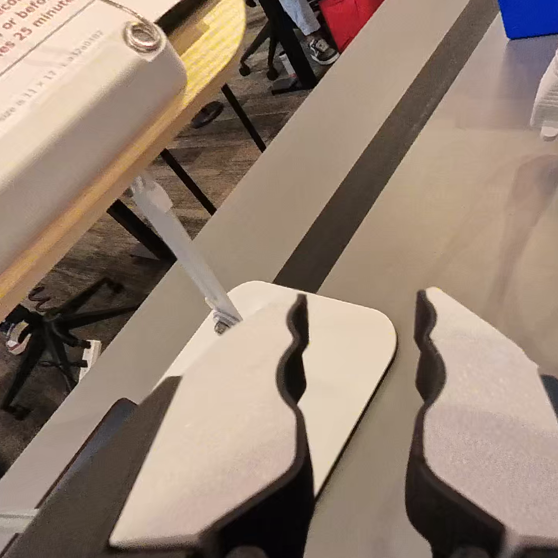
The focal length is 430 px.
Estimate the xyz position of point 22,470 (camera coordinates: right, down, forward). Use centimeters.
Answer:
(-19.1, 15.3, 36.1)

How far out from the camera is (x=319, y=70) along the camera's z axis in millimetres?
2647

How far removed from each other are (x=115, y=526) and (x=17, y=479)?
359 millimetres

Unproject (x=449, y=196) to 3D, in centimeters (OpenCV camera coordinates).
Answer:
(12.6, -5.8, 29.7)

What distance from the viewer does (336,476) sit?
0.688ft

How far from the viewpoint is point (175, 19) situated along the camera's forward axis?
0.190 meters

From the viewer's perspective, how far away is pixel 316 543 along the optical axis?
0.633 ft

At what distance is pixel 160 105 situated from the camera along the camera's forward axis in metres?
0.175

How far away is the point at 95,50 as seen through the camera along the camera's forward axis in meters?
0.158

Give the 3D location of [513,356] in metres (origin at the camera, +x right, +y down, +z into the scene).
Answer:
(0.054, 0.018, 0.086)

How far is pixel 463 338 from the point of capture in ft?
0.310

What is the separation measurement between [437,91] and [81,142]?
344mm

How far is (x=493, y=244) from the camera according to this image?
0.249 metres

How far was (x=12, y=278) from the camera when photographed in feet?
0.500
